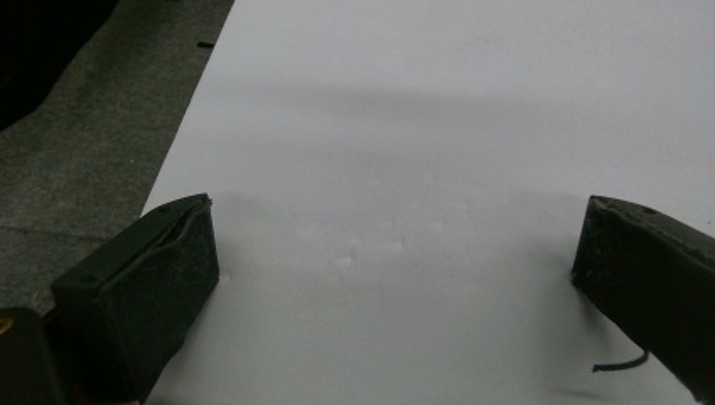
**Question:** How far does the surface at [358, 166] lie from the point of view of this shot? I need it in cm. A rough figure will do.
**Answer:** ~12 cm

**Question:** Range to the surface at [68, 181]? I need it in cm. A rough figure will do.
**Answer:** ~72 cm

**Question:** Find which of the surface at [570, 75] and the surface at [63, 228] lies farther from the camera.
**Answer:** the surface at [63, 228]

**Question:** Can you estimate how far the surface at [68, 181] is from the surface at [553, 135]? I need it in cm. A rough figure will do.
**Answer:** ~88 cm

